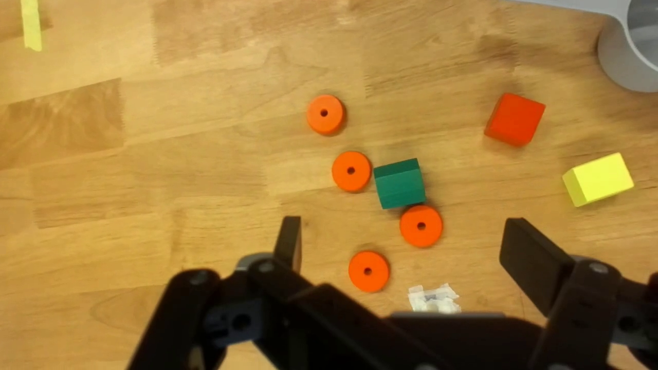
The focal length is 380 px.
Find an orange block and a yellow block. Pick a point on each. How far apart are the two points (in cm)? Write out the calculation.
Orange block: pixel (515, 118), depth ~ 30.0 cm
Yellow block: pixel (597, 179), depth ~ 28.6 cm
Gap in the image plane ~ 7.3 cm
Depth gap = 30.0 - 28.6 = 1.4 cm
Total distance = sqrt(gap in the image plane**2 + depth gap**2) = sqrt(7.3**2 + 1.4**2) = 7.4 cm
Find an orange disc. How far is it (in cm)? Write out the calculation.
Location: (368, 265)
Opposite edges: (348, 271), (389, 271)
Apparent span = 389 - 348 = 41 px
Actual span ~ 3.7 cm
Distance from the camera = focal length * actual span / apparent span = 380 * 3.7 / 41 = 34.3 cm
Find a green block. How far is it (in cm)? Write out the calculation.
Location: (398, 176)
Opposite edges: (377, 189), (422, 179)
Apparent span = sqrt((422 - 377)**2 + (189 - 179)**2) = 46 px
Actual span ~ 3.7 cm
Distance from the camera = focal length * actual span / apparent span = 380 * 3.7 / 46 = 30.6 cm
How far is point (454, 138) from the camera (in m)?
0.337
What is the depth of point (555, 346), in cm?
7.5
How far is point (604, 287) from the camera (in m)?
0.105
